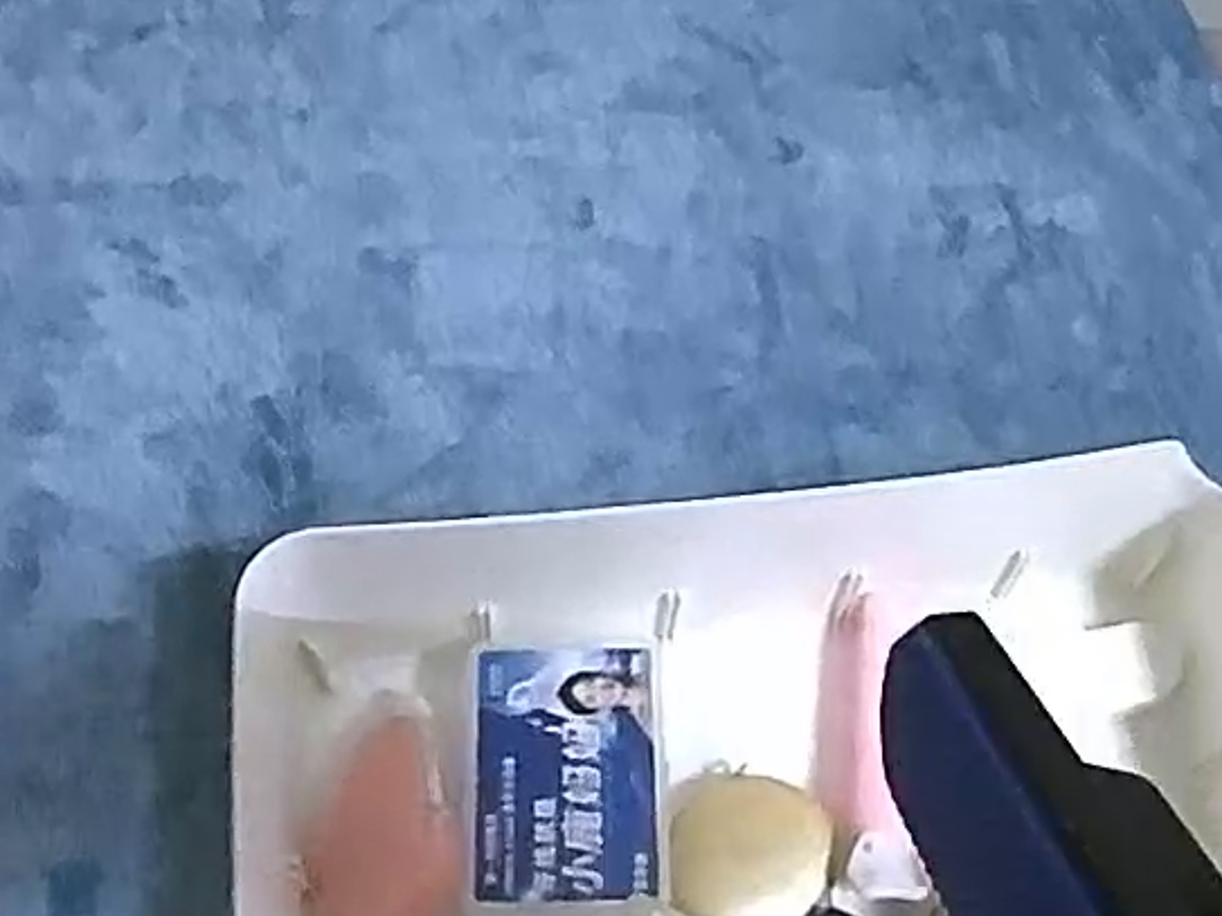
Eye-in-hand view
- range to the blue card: 362mm
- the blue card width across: 51mm
